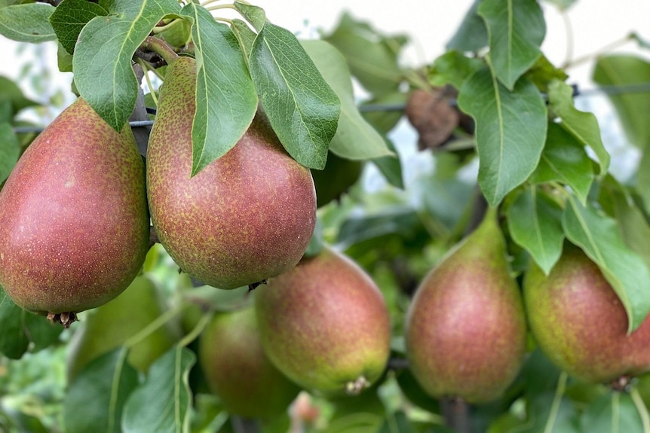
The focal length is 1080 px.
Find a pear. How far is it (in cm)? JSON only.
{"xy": [224, 195], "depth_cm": 43.9}
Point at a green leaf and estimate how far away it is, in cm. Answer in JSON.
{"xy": [293, 96], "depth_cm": 45.8}
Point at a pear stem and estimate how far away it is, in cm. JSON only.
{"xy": [160, 49], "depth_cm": 49.3}
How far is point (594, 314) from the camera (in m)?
0.62
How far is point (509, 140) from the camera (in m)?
0.56
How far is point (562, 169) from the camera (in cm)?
58.3
